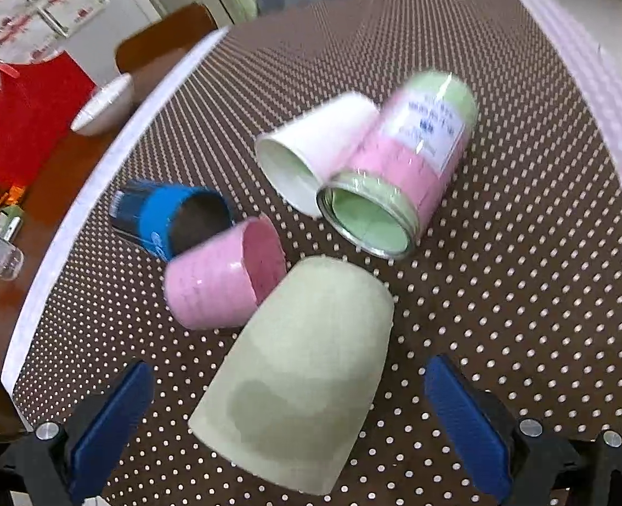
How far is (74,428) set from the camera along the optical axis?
6.1 cm

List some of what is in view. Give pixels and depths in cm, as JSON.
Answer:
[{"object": "brown dotted tablecloth", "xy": [507, 309], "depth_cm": 17.6}, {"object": "pink-and-green tin", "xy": [403, 160], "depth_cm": 17.8}, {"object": "pale green cup", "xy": [303, 380], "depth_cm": 12.7}, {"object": "white paper cup", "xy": [315, 150], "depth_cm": 21.1}, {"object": "pink cup", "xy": [221, 276], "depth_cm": 19.2}]

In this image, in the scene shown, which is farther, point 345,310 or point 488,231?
point 488,231

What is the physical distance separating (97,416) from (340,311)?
0.342 feet

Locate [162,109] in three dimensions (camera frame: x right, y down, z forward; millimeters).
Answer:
(-243, -242, 491)

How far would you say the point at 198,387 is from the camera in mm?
215

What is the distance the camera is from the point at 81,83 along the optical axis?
2.444ft

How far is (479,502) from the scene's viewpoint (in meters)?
0.126

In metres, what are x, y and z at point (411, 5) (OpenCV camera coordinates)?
(0.168, -0.398, 0.424)

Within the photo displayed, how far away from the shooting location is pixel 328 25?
0.455 metres

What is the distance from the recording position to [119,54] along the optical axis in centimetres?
87.7

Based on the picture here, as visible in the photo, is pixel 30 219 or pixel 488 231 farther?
pixel 30 219

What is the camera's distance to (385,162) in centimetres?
17.8

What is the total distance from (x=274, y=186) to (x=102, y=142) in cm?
47.3

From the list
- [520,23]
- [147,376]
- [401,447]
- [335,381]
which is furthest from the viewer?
[520,23]

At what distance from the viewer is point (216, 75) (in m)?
0.483

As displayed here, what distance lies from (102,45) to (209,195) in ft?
4.232

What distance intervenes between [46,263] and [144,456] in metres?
0.356
